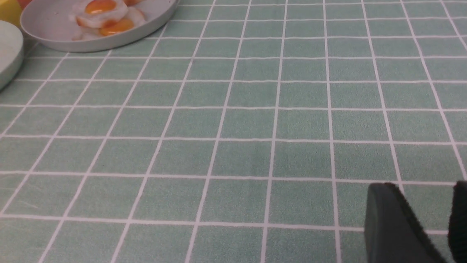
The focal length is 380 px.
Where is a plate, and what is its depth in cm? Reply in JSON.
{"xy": [47, 24], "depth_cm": 45.9}
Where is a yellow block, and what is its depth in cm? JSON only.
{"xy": [10, 6], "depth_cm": 45.4}
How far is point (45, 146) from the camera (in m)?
0.32
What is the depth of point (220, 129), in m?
0.33
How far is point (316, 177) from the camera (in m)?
0.28
